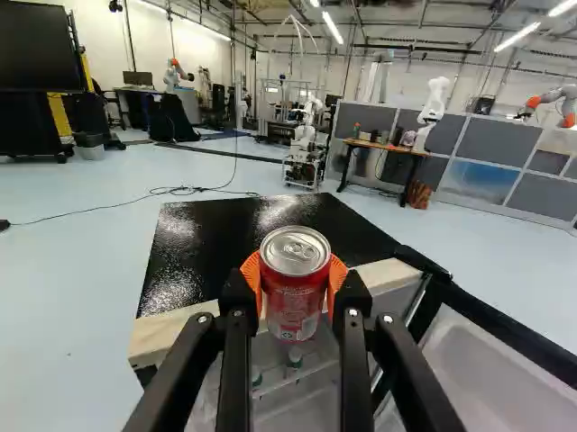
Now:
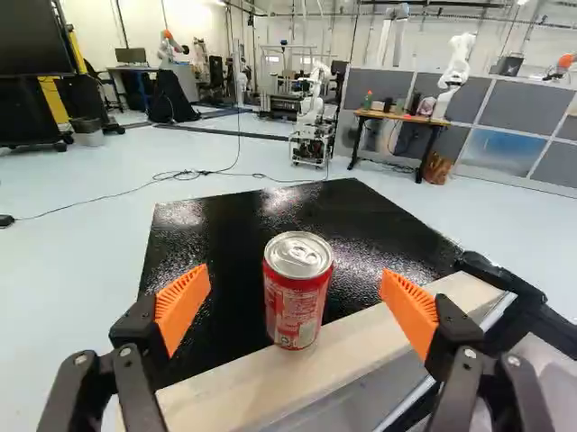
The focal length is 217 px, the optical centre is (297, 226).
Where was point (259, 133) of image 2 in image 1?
[255, 155]
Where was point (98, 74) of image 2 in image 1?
[104, 93]
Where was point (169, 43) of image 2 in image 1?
[176, 70]
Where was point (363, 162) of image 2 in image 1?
[352, 186]
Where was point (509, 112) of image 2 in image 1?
[483, 146]
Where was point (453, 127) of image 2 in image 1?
[432, 157]
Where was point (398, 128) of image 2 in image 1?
[384, 156]
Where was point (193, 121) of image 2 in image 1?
[193, 142]
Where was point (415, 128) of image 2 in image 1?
[398, 157]
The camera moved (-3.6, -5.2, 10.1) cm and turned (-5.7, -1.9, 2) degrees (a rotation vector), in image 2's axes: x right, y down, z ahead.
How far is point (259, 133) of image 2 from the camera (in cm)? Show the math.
In image 1: (255, 155)
Lens distortion: small
Without the rotation = (255, 155) rotated by (5.7, 1.9, -2) degrees = (258, 132)
Disparity in x = 258 - 259 = -1 px, too small to triangulate
Depth ~ 434.7 cm
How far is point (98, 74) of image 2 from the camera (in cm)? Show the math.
In image 1: (104, 93)
Lens distortion: too large to triangulate
Depth ~ 475.6 cm
